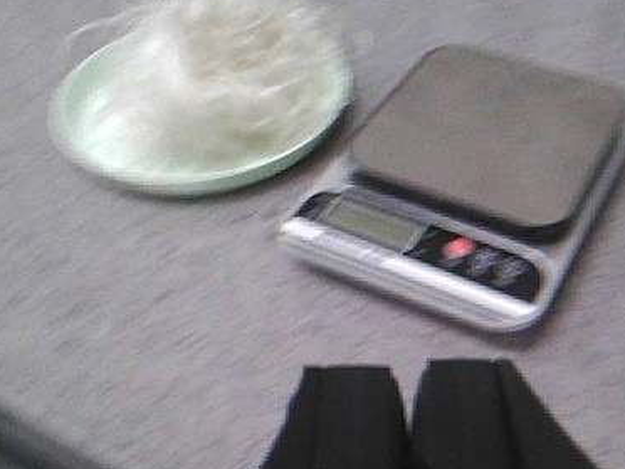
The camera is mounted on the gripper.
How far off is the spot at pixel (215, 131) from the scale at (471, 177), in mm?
approximately 153 millimetres

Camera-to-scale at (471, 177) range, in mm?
approximately 442 millimetres

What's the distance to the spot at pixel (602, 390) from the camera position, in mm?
approximately 380 millimetres

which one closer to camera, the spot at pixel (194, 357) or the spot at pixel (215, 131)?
the spot at pixel (194, 357)

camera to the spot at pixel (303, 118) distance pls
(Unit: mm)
approximately 505 millimetres

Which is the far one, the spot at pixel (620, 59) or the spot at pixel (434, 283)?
the spot at pixel (620, 59)

